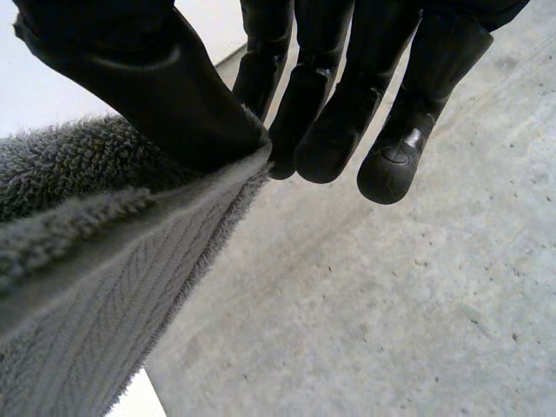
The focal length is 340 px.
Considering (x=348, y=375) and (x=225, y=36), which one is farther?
(x=225, y=36)

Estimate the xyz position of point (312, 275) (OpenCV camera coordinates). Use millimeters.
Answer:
(76, 143, 700)

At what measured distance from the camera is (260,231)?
2.499ft

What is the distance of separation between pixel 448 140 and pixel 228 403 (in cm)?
70.4

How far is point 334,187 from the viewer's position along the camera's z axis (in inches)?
30.02

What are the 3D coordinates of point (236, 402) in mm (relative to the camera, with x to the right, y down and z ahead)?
(-72, 372, 641)

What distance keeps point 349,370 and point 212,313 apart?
0.963 ft

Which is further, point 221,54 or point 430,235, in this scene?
point 221,54

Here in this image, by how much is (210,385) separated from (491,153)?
0.739 metres

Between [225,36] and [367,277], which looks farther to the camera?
[225,36]

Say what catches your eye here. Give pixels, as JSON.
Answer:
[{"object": "towel", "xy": [77, 286]}]

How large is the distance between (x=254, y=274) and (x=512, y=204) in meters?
0.533

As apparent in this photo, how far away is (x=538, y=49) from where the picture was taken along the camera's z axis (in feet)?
2.525

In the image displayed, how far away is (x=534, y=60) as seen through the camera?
0.761 m

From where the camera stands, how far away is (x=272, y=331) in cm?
67.6

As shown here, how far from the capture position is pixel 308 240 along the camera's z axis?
729 mm

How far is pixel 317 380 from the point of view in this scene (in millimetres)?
625

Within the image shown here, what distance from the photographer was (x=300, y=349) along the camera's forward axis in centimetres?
65.2
